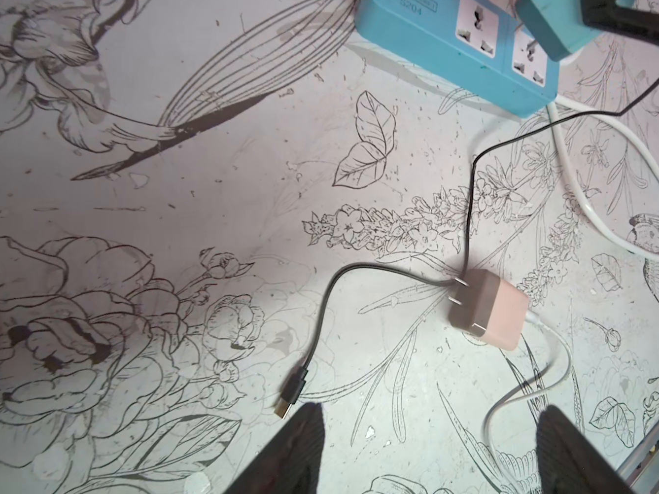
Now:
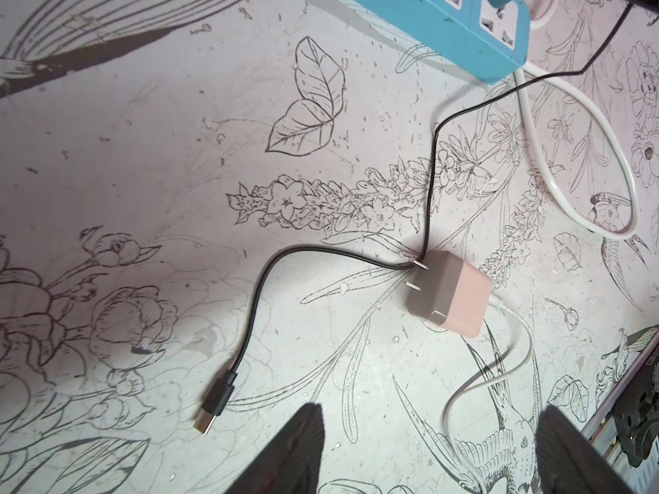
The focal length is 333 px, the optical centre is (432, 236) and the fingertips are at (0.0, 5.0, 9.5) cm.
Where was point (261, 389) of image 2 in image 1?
[325, 386]
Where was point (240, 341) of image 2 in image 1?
[310, 343]
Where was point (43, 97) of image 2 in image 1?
[180, 152]
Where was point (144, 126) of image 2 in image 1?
[245, 170]
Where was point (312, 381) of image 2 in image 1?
[367, 383]
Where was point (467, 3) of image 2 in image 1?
[500, 51]
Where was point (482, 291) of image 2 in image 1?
[519, 307]
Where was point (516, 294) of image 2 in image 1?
[554, 312]
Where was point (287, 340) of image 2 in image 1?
[347, 345]
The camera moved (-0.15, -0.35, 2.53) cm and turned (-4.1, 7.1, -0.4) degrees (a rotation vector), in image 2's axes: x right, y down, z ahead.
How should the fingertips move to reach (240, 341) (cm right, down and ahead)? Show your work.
Match in image 1: (310, 343)
Lens distortion: small
With the camera's turn undone = (310, 343) rotated by (4.1, -7.1, 0.4) degrees = (263, 321)
Disparity in x = 263 - 240 = 23 px
Pixels from centre = 263 - 432 = -169 px
Depth = (focal length * move right - pixels from centre * move ahead) / disparity = (333 * (-0.15) - (-169) * 2.53) / 23 = (-49.95 - (-427.57)) / 23 = 377.62 / 23 = 16.4 cm
Right of the camera ~ -9.4 cm
Down from the camera ~ 4.9 cm
Offset = (right, down, depth) - fingertips = (-9.4, 4.9, 16.4) - (0.0, 5.0, 9.5) = (-9.4, -0.1, 6.9) cm
Between the fingers? no
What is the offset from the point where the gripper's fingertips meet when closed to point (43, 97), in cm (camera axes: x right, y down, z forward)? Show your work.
Match in image 1: (180, 152)
Lens distortion: small
With the camera's turn undone = (180, 152) rotated by (4.1, -7.1, 0.4) degrees = (102, 113)
Disparity in x = 102 - 43 = 59 px
Pixels from centre = 102 - 432 = -330 px
Depth = (focal length * move right - pixels from centre * move ahead) / disparity = (333 * (-0.15) - (-330) * 2.53) / 59 = (-49.95 - (-834.9)) / 59 = 784.95 / 59 = 13.3 cm
Right of the camera ~ -15.6 cm
Down from the camera ~ -5.2 cm
Offset = (right, down, depth) - fingertips = (-15.6, -5.2, 13.3) - (0.0, 5.0, 9.5) = (-15.6, -10.2, 3.8) cm
Between the fingers? no
